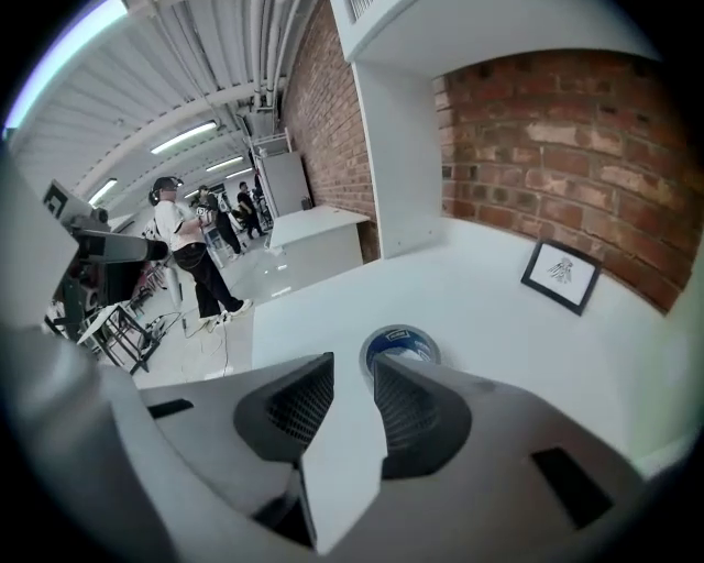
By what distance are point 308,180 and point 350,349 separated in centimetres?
265.6

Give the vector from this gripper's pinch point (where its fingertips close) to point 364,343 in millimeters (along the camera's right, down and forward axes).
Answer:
(21, 34, 97)

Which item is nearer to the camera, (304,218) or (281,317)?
(281,317)

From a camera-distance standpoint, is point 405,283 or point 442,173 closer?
point 405,283

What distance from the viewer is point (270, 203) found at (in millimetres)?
2078

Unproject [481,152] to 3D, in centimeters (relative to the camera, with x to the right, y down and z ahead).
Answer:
(35.9, -34.8, 33.5)

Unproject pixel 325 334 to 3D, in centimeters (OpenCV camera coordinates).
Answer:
(-5.1, 10.5, 28.4)

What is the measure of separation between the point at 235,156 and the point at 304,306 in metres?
5.345

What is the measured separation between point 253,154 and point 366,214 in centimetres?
239.5

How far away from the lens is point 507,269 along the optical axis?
0.326 metres

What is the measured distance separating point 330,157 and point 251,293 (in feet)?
5.780

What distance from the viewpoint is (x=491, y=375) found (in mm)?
167

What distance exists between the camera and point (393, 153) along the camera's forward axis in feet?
1.125

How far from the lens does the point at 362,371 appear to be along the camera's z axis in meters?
0.177

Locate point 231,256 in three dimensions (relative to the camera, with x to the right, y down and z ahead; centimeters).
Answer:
(-269.2, -42.1, 318.2)

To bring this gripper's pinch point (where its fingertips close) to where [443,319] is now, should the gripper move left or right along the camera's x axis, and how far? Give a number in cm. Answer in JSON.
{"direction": "right", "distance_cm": 16.4}

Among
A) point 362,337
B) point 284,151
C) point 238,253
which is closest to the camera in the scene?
point 362,337

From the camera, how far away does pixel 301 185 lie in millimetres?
2132

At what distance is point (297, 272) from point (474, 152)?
100.6cm

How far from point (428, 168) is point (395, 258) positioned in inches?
10.99

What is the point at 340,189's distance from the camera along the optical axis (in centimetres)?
134.9

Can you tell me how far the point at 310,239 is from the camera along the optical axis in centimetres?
93.7

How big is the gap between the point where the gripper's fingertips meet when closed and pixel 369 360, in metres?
0.104

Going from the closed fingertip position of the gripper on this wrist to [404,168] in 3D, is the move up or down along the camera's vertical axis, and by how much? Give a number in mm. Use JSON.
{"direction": "up", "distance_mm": 326}

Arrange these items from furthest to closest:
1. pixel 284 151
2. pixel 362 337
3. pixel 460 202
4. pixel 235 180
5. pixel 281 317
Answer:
pixel 235 180
pixel 284 151
pixel 460 202
pixel 281 317
pixel 362 337

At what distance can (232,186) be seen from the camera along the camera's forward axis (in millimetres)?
3646

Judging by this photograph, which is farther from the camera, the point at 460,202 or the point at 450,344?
the point at 460,202
